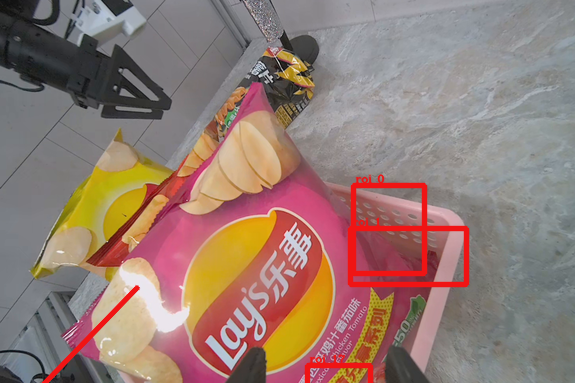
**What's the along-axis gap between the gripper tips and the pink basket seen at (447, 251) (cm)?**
About 10.3 cm

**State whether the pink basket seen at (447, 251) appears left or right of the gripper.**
Right

